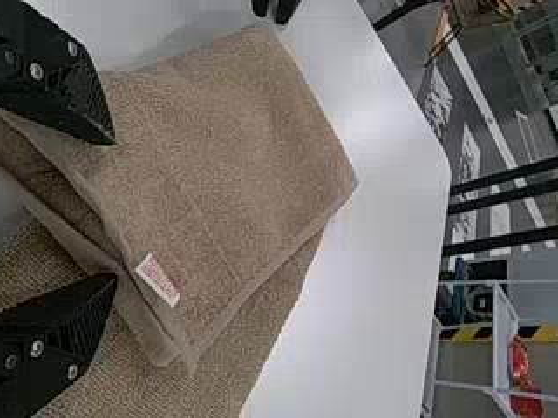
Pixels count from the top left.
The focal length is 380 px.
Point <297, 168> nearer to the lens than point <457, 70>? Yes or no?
Yes.
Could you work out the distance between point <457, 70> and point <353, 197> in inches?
195.8
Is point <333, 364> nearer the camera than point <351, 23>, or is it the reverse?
point <333, 364>
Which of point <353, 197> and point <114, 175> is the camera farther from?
point <353, 197>
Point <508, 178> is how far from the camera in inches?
70.2
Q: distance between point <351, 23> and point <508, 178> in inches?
62.4
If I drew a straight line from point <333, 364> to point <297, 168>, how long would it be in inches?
6.4
